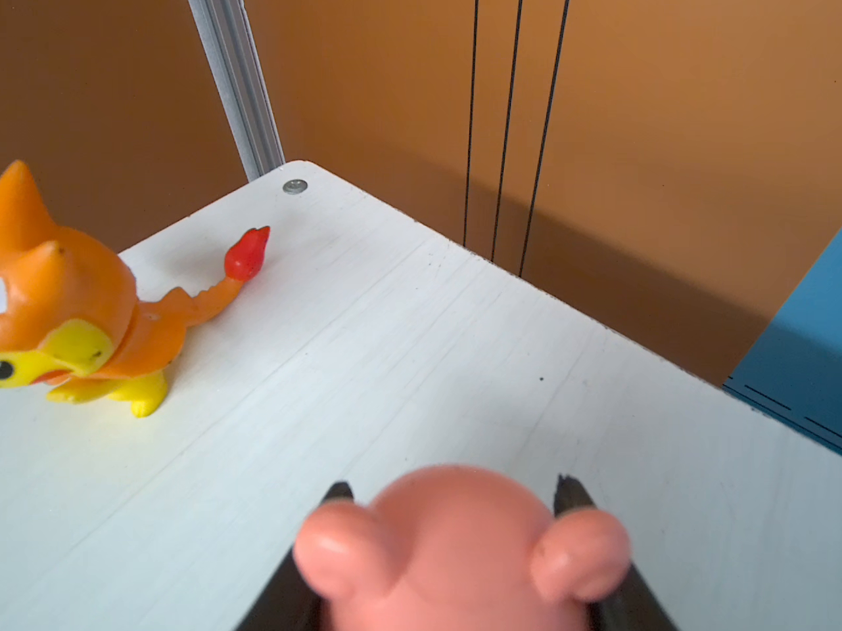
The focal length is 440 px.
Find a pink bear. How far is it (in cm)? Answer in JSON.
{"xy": [453, 572], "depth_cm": 6.0}
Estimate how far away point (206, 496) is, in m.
0.122
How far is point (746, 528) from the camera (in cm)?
12.0
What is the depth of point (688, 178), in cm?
31.1
